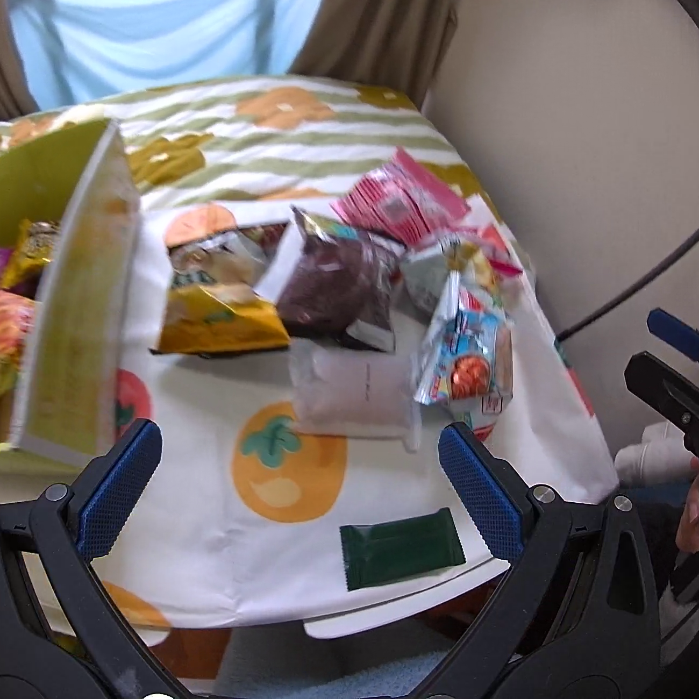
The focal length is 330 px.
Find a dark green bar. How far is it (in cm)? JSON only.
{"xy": [389, 551], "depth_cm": 20.1}
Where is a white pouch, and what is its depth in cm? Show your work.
Location: (344, 391)
Opposite edges: (348, 436), (361, 352)
Size in the image = sqrt((361 - 348)**2 + (436 - 352)**2) = 85 px
True size ~ 6.6 cm
Distance = focal length * true size / size in the image = 330 * 6.6 / 85 = 25.6 cm
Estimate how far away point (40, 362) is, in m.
0.133
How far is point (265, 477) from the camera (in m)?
0.232
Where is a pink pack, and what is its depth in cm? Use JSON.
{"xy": [401, 200], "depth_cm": 29.7}
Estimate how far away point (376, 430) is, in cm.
23.8
